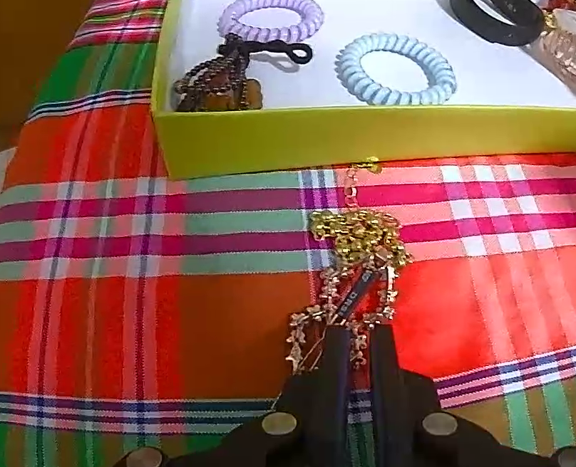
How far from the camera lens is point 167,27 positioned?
169 mm

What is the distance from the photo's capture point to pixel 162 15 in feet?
0.75

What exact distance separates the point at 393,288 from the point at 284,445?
0.08 metres

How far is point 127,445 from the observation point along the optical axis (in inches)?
4.64

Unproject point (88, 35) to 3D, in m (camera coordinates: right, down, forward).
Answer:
(-0.122, -0.113, 0.220)

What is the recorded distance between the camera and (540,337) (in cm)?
13.3

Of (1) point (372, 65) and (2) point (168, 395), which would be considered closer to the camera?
(2) point (168, 395)

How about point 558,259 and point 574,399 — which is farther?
point 558,259

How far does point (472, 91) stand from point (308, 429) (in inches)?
7.06

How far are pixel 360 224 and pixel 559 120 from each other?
0.320 feet

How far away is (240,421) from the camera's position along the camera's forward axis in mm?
123

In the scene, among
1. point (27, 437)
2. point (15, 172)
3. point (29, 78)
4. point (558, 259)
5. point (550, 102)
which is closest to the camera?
point (27, 437)

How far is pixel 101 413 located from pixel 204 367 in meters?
0.04

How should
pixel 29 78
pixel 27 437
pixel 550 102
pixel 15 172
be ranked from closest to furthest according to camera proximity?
pixel 27 437
pixel 15 172
pixel 550 102
pixel 29 78

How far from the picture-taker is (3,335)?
0.13m

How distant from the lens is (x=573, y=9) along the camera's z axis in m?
0.21

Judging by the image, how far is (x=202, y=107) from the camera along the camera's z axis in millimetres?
166

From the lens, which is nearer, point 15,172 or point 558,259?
point 558,259

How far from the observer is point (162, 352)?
0.437 ft

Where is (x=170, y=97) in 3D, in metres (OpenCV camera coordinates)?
(-0.048, -0.053, 0.163)

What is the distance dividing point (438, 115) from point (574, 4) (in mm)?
179

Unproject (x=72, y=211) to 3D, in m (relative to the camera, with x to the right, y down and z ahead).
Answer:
(-0.086, -0.008, 0.159)
